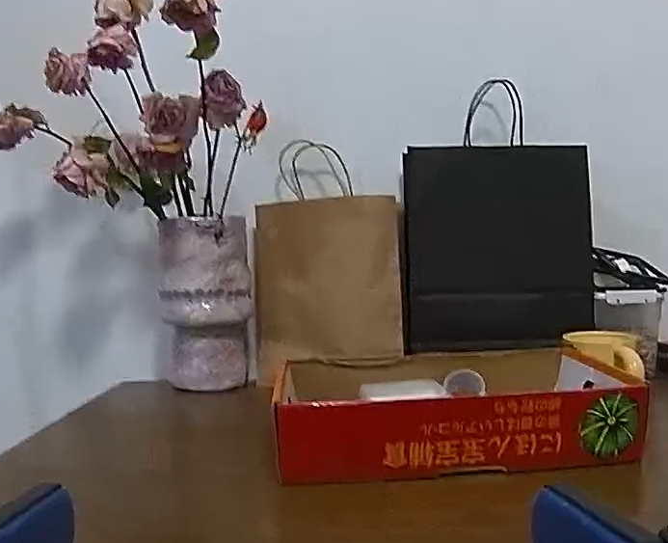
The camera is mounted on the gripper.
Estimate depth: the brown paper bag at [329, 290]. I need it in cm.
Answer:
About 100.0cm from the camera.
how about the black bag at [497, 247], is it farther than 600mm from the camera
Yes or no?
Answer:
Yes
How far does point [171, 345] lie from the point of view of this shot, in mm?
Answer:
1088mm, roughly.
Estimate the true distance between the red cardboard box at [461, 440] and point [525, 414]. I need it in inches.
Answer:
Roughly 2.3in in a straight line.
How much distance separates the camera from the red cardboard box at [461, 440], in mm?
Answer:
I'd say 576mm.
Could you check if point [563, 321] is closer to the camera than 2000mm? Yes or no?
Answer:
Yes
